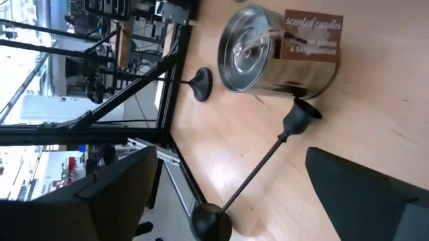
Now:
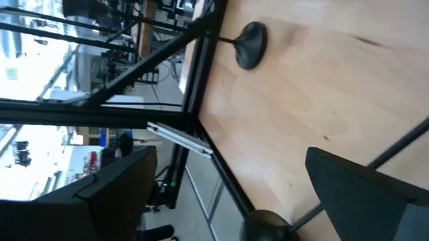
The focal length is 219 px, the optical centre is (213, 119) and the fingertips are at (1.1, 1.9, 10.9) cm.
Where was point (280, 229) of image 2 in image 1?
[213, 214]
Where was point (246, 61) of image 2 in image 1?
[199, 96]
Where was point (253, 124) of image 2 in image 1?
[205, 141]
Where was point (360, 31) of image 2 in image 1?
[257, 93]
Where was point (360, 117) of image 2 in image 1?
[255, 144]
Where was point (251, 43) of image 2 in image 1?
[201, 83]
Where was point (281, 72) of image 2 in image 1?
[220, 107]
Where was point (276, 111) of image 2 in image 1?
[217, 134]
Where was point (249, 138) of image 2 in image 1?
[203, 152]
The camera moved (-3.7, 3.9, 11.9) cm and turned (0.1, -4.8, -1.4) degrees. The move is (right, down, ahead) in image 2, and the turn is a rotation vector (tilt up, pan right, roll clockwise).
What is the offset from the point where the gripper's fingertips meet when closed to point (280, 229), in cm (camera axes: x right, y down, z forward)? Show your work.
Match in image 1: (213, 214)
Lens distortion: small
Corrected for the turn = (213, 214) rotated by (-0.1, 4.8, 1.4) degrees = (229, 215)
Disparity in x = 229 - 280 = -51 px
Pixels from centre = 229 - 213 = 16 px
Depth = (focal length · move right - pixels from centre · move ahead) / disparity = (219 · (-3.7) - 16 · 11.9) / (-51) = (-810.3 - 190.4) / (-51) = -1000.7 / (-51) = 19.6 cm
Right of the camera = (x - centre x) · depth / focal length = (280 - 213) · 19.6 / 219 = 6.0 cm
Down from the camera = (y - centre y) · depth / focal length = (229 - 119) · 19.6 / 219 = 9.8 cm
Offset = (right, down, depth) - fingertips = (6.0, 9.8, 19.6) - (1.1, 1.9, 10.9) = (4.9, 7.9, 8.7) cm
Between the fingers? no
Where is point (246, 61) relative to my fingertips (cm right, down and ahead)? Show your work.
Match in image 1: (199, 96)
Lens distortion: small
Corrected for the turn = (199, 96) rotated by (-0.1, 4.8, 1.4) degrees = (218, 96)
Disparity in y = 96 - 61 = 35 px
Pixels from centre = 96 - 119 = -23 px
Depth = (focal length · move down - pixels from centre · move ahead) / disparity = (219 · 3.9 - (-23) · 11.9) / 35 = (854.1 - (-273.7)) / 35 = 1127.8 / 35 = 32.2 cm
Right of the camera = (x - centre x) · depth / focal length = (246 - 213) · 32.2 / 219 = 4.9 cm
Down from the camera = (y - centre y) · depth / focal length = (61 - 119) · 32.2 / 219 = -8.5 cm
Offset = (right, down, depth) - fingertips = (4.9, -8.5, 32.2) - (1.1, 1.9, 10.9) = (3.8, -10.4, 21.3) cm
Between the fingers? no
